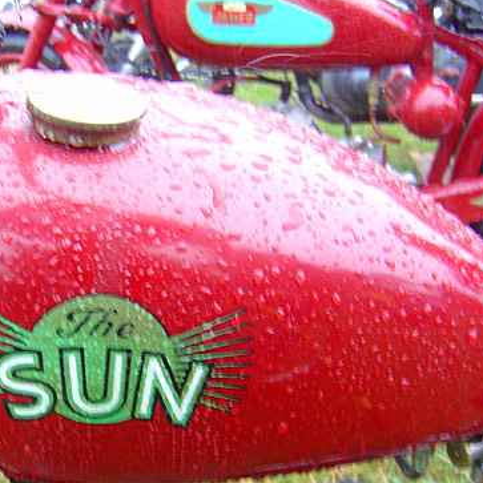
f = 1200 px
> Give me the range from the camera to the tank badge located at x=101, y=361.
63.6 cm
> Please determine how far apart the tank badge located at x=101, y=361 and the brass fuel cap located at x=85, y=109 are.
13.7 cm
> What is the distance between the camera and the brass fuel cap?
65.0 cm
